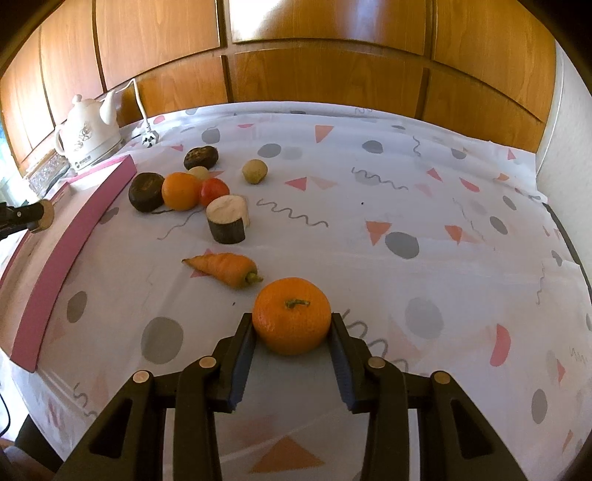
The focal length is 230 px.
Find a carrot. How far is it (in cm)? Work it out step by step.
Position in the image: (225, 268)
Endpoints: (217, 280), (230, 252)
Span in pixels = √((230 − 217)² + (280 − 252)²) = 31 px
Real span ≈ 2.0 cm
Depth = focal length × real span / span in pixels = 230 × 2.0 / 31 = 14.8 cm
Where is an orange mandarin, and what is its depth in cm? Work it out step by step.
Position in the image: (291, 315)
Endpoints: (251, 316), (331, 316)
Span in pixels = 331 − 251 = 80 px
Real span ≈ 3.7 cm
Depth = focal length × real span / span in pixels = 230 × 3.7 / 80 = 10.6 cm
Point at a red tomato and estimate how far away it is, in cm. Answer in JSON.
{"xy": [214, 189], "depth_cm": 18.2}
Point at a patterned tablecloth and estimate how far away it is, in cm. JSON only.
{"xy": [407, 207], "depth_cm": 19.8}
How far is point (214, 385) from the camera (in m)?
0.065
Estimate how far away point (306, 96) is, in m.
0.359
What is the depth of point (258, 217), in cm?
19.1
